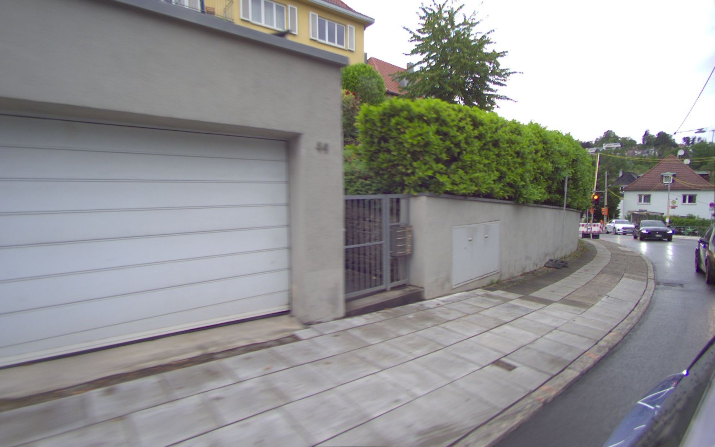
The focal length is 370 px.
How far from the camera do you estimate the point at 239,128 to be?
4048 mm

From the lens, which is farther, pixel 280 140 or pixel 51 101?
pixel 280 140

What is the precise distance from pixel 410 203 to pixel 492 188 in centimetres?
224

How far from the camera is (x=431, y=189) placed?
6086mm

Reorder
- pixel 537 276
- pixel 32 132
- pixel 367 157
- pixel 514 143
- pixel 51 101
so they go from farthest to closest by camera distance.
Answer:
1. pixel 537 276
2. pixel 514 143
3. pixel 367 157
4. pixel 32 132
5. pixel 51 101

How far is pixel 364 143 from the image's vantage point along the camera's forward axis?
6.54 m

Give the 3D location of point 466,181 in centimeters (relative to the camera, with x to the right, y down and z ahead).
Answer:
(201, -65, 654)

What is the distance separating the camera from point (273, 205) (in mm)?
4569

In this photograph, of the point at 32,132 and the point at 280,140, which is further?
the point at 280,140

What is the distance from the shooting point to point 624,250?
55.0 feet

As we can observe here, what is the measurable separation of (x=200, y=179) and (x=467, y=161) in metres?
4.43

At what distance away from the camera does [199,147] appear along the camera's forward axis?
397cm

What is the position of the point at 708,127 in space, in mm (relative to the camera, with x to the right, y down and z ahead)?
(21981, -5431, 22870)

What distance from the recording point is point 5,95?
2.71 m

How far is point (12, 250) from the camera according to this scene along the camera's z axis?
3053 millimetres

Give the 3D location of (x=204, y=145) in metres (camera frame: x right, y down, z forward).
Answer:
(-1.61, -0.77, 4.01)

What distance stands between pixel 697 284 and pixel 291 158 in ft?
32.9

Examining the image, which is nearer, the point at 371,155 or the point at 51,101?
the point at 51,101

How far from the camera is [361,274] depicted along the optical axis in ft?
22.6

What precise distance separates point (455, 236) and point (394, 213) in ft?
3.81

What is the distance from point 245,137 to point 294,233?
4.11ft

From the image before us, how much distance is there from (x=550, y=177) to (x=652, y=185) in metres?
59.9

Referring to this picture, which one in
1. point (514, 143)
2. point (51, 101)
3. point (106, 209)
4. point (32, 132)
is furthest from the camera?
point (514, 143)
